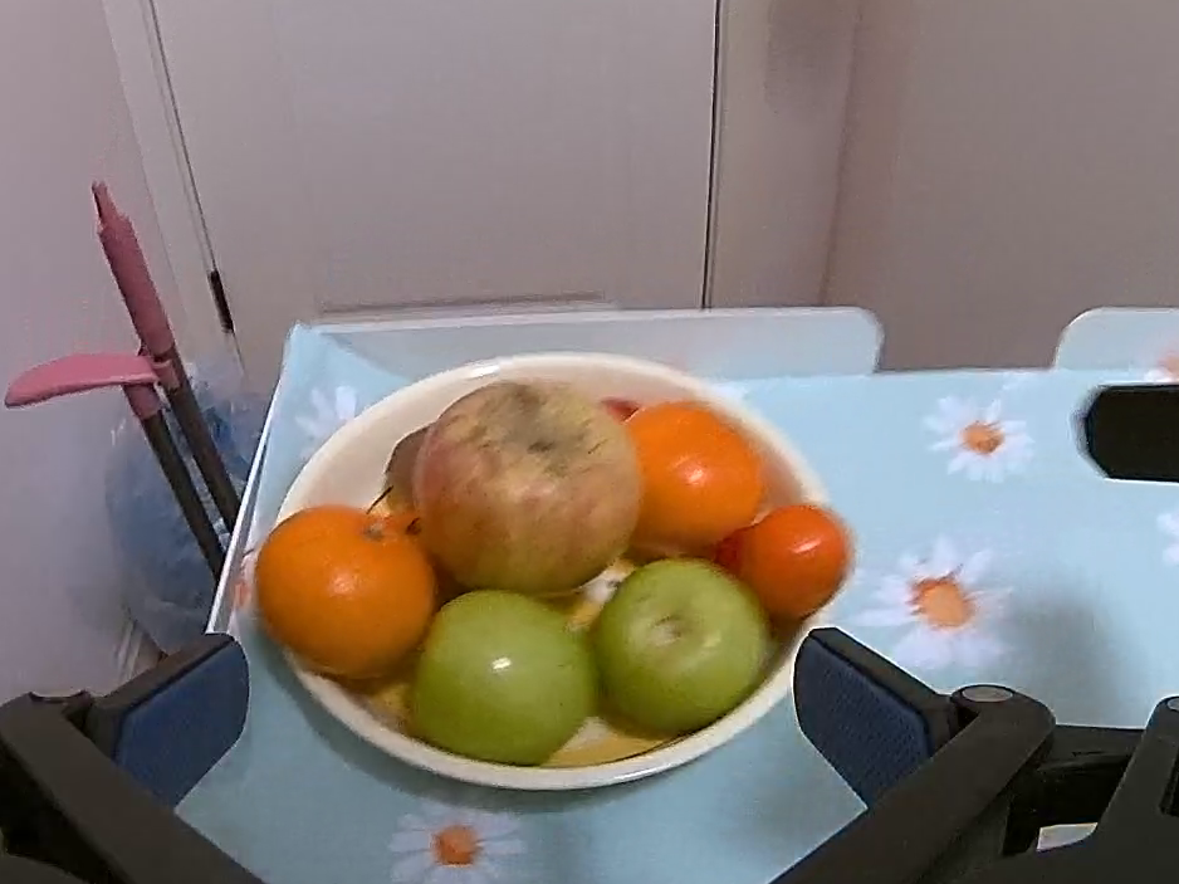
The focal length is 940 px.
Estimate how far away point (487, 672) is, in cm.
26.4
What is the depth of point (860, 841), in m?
0.069
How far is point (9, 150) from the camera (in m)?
0.898
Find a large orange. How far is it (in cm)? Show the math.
Location: (341, 584)
Endpoints: (261, 549), (425, 631)
Size in the image = √((425 - 261)² + (631 - 549)²) = 183 px
Actual size ≈ 5.6 cm
Depth = focal length × actual size / size in the image = 940 × 5.6 / 183 = 28.8 cm
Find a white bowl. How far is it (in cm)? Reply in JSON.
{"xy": [347, 470], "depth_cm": 36.7}
